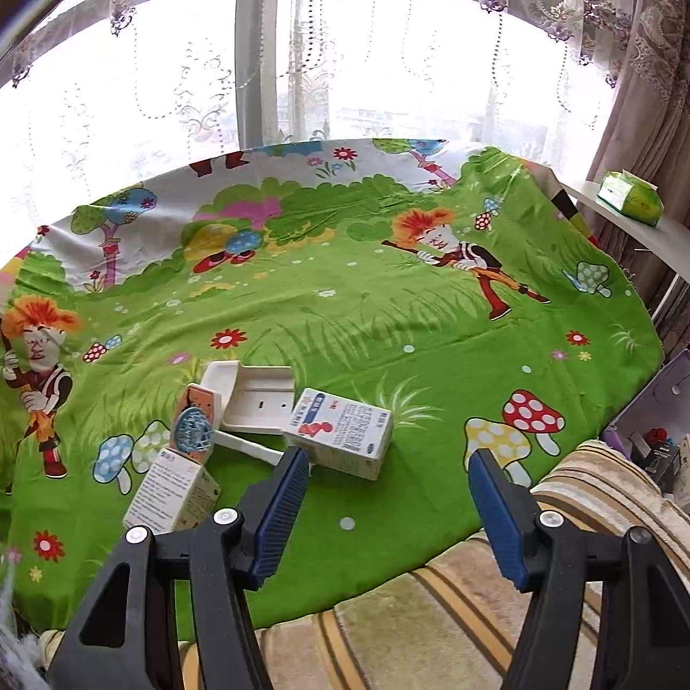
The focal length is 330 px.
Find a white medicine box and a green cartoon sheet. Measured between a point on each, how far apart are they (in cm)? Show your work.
White medicine box: at (338, 433), depth ≈ 21.1 cm
Green cartoon sheet: at (366, 318), depth ≈ 34.5 cm
Offset across the image ≈ 9.6 cm
Depth offset = 34.5 - 21.1 = 13.4 cm
Total distance = sqrt(offset across the image^2 + depth offset^2) = sqrt(9.6^2 + 13.4^2) = 16.5 cm
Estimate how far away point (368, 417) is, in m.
0.22
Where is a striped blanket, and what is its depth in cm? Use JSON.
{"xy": [445, 626], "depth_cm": 11.9}
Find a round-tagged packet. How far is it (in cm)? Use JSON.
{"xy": [196, 424], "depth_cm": 19.2}
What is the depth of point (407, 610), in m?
0.14
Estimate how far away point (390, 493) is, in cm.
22.5
